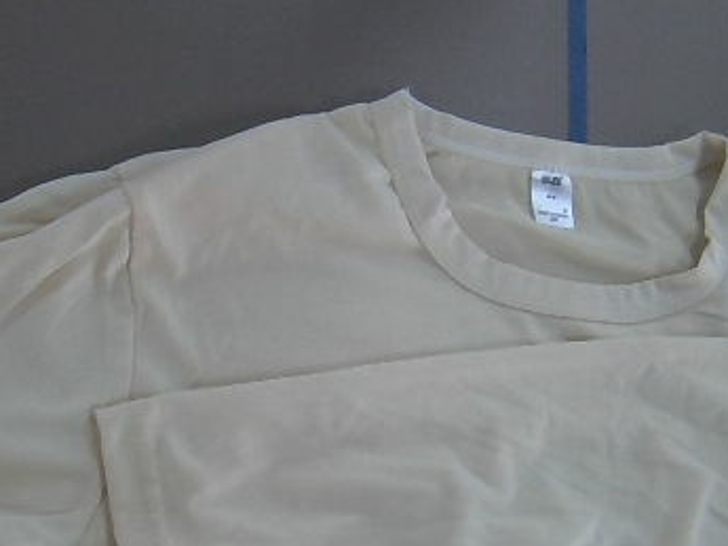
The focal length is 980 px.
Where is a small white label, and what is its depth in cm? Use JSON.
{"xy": [549, 188], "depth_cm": 43.4}
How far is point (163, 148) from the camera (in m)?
0.387
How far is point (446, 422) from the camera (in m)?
0.398
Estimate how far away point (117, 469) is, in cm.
35.7
